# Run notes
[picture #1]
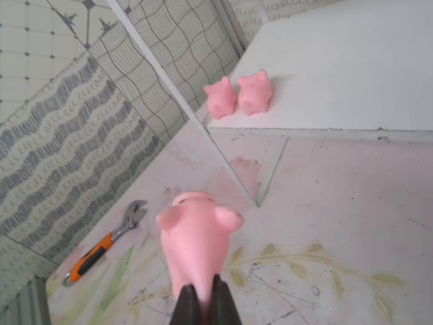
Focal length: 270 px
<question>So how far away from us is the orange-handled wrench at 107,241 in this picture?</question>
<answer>51.6 cm</answer>
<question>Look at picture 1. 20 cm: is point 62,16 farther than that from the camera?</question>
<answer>Yes</answer>
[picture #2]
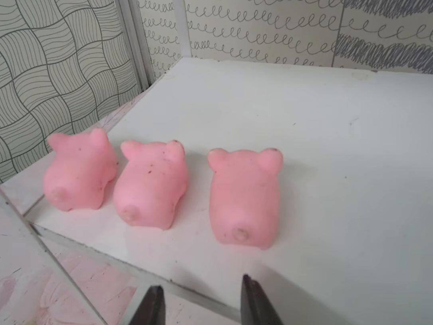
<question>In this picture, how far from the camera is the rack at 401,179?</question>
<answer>13.9 cm</answer>
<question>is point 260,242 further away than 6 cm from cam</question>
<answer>Yes</answer>
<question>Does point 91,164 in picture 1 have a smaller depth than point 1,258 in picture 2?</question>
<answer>No</answer>
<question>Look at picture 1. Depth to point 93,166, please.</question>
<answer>58.9 cm</answer>
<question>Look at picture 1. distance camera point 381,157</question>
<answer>36.5 cm</answer>
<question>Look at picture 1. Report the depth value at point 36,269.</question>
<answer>57.5 cm</answer>
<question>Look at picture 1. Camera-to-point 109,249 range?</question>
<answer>51.5 cm</answer>
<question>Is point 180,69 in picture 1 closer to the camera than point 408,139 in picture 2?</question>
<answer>No</answer>
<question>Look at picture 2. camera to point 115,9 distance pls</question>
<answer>50.7 cm</answer>
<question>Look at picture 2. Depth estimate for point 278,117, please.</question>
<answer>18.3 cm</answer>
